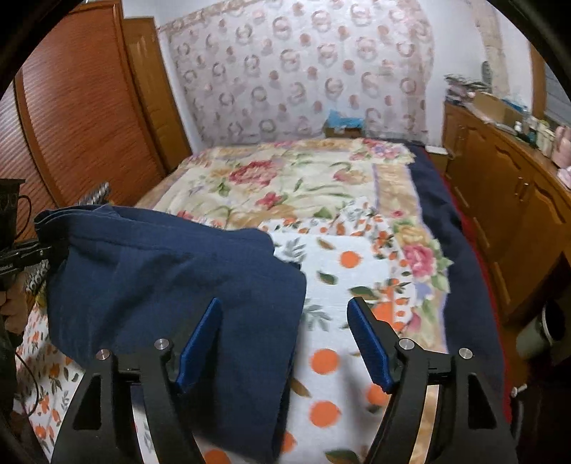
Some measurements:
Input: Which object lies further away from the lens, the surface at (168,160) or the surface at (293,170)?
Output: The surface at (168,160)
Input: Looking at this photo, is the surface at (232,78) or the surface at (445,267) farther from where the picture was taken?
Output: The surface at (232,78)
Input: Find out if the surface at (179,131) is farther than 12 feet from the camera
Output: No
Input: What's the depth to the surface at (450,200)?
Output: 2.2 feet
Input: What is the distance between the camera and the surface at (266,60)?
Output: 4.3 feet
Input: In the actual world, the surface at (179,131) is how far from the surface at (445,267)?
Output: 7.2 feet
